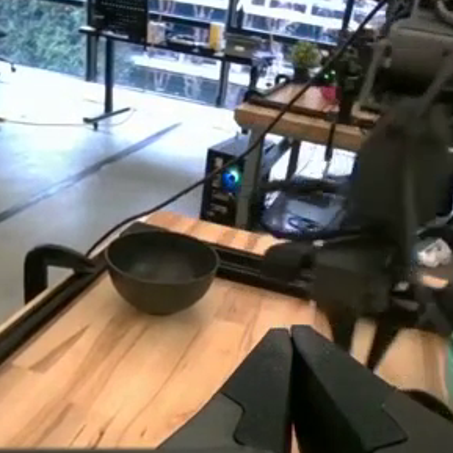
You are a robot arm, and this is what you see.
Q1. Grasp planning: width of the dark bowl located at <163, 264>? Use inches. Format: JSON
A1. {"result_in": 5.7}

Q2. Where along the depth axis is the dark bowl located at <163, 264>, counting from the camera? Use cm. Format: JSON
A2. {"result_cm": 73.4}

